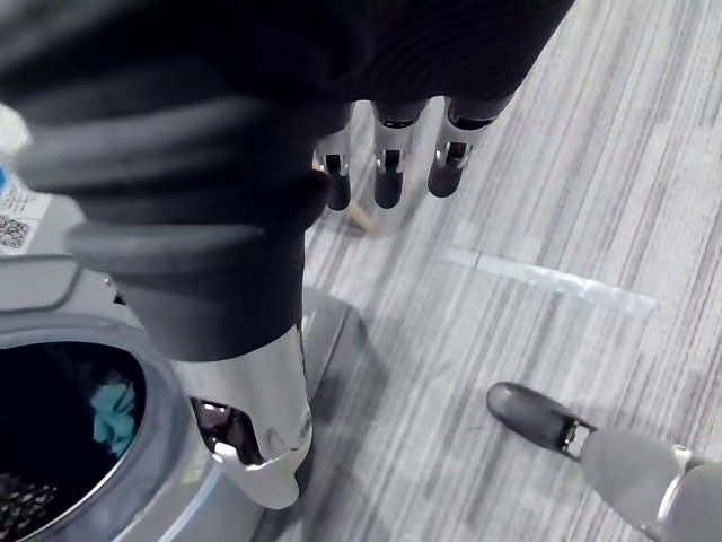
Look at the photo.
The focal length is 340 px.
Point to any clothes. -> column 112, row 412
